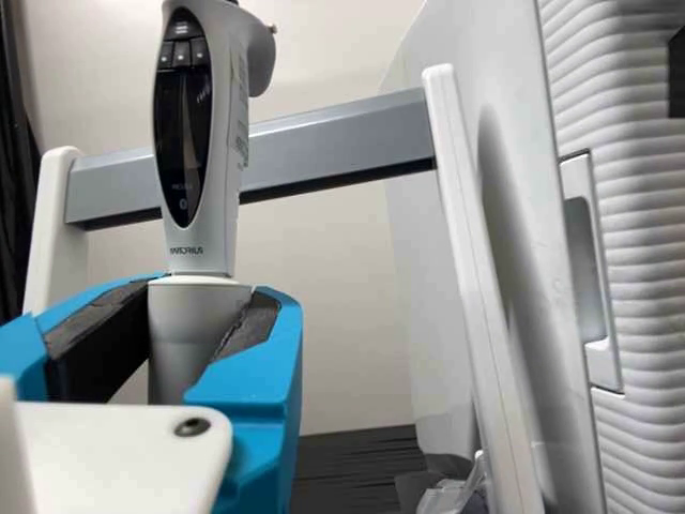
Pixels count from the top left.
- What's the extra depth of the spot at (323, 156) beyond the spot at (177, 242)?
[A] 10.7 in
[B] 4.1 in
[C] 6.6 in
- [C] 6.6 in
